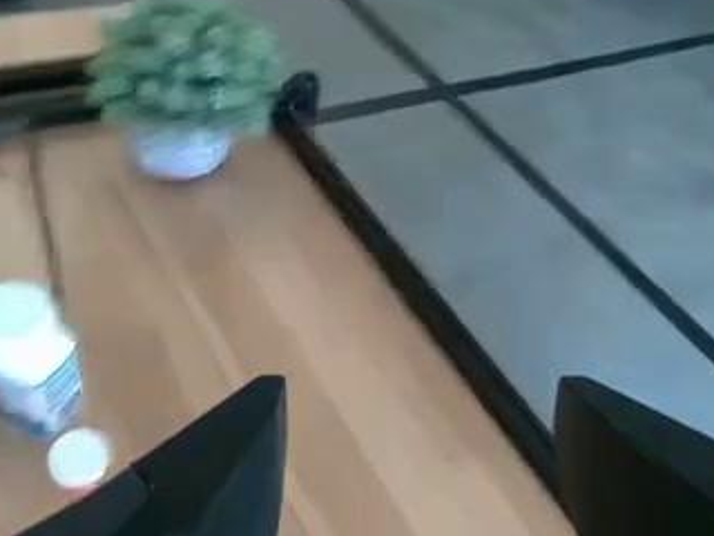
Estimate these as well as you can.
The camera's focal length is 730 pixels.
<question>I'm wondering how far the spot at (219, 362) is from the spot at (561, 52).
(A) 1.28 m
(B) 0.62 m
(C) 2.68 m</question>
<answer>(C) 2.68 m</answer>
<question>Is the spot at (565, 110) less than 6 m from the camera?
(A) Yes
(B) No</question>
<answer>(A) Yes</answer>
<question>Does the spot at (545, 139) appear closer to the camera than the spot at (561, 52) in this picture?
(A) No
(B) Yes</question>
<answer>(B) Yes</answer>
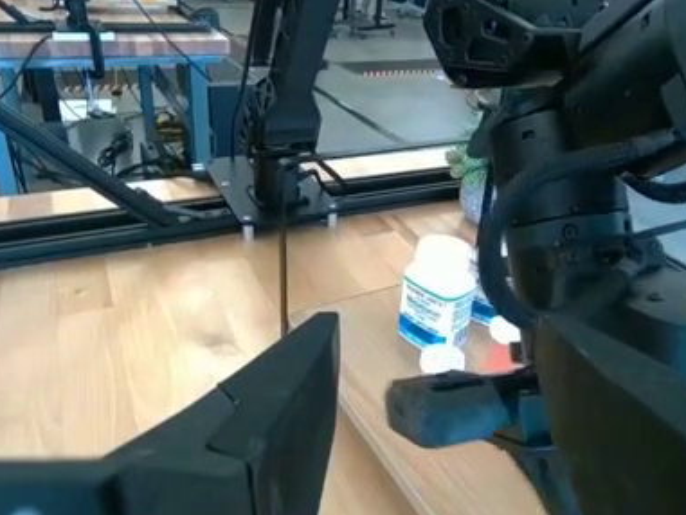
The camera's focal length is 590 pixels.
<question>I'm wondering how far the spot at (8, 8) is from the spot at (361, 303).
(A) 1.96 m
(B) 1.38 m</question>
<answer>(A) 1.96 m</answer>
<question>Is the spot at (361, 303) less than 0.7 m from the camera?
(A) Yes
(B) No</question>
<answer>(A) Yes</answer>
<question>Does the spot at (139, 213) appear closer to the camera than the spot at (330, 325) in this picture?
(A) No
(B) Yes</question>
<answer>(A) No</answer>
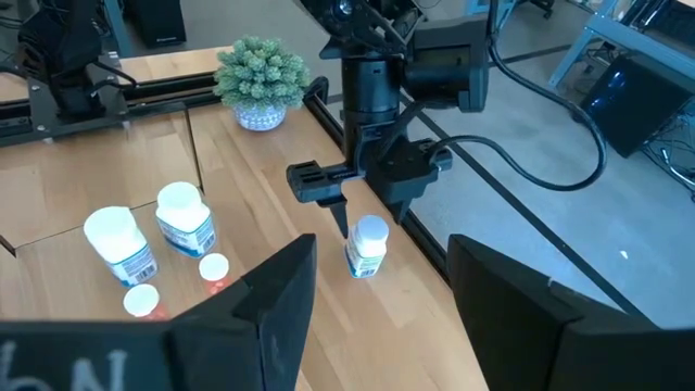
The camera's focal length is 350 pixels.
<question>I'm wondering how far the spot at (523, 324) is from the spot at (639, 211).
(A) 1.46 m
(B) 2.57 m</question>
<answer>(B) 2.57 m</answer>
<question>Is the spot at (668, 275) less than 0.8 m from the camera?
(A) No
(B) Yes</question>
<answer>(A) No</answer>
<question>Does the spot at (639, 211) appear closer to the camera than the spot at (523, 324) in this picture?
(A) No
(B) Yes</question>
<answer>(A) No</answer>
